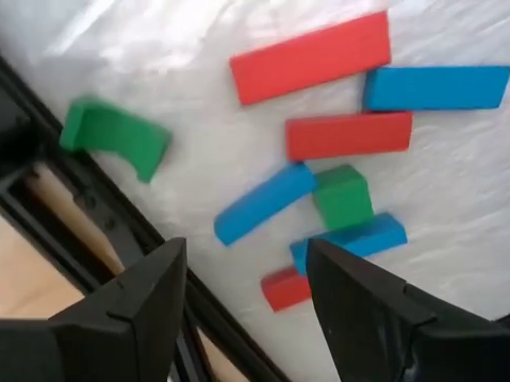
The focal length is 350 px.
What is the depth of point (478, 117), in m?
0.22
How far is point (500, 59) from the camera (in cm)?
21.0
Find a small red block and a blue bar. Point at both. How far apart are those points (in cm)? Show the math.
Small red block: at (284, 285), depth ≈ 25.6 cm
Blue bar: at (431, 88), depth ≈ 19.8 cm
Difference in the image plane ≈ 14.8 cm
Depth difference = 25.6 - 19.8 = 5.8 cm
Straight-line distance = sqrt(difference in the image plane^2 + depth difference^2) = sqrt(14.8^2 + 5.8^2) = 15.9 cm
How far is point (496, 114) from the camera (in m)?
0.22
